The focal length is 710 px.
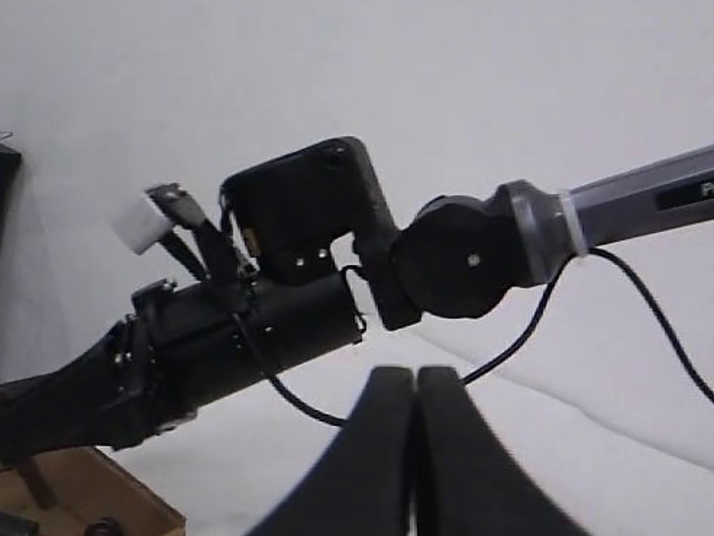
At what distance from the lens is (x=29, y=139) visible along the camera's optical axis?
130.6 centimetres

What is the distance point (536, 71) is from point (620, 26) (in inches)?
3.80

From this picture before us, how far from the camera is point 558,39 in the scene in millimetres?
724

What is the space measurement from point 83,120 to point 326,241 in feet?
3.24

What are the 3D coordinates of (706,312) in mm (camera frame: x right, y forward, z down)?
(348, 703, 44)

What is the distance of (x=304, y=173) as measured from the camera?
353mm

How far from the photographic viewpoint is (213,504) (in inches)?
19.70

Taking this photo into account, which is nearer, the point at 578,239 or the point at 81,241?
the point at 578,239

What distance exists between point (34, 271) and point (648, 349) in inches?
42.10

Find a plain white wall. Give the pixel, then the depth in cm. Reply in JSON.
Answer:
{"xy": [514, 45], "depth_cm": 75.4}

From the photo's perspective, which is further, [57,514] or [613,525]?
[613,525]

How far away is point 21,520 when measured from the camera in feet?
1.37

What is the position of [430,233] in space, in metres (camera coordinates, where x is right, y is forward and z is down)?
(0.037, 0.356, -0.017)

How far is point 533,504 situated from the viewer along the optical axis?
7.8cm

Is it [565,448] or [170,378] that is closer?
[170,378]

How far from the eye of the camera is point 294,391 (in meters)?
0.68

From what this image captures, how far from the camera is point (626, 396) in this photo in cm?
76.9

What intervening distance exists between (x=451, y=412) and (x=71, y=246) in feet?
4.20
